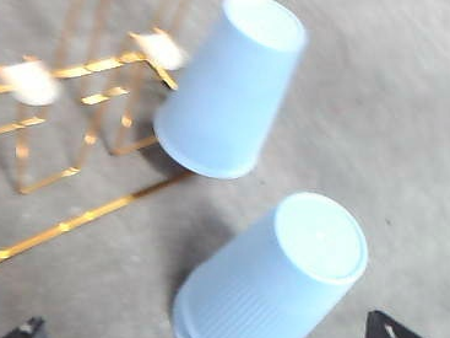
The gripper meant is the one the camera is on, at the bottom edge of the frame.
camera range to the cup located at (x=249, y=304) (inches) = 12.2
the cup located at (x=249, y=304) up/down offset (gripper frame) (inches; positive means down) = 3.7
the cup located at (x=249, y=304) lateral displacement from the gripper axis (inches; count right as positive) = 0.9
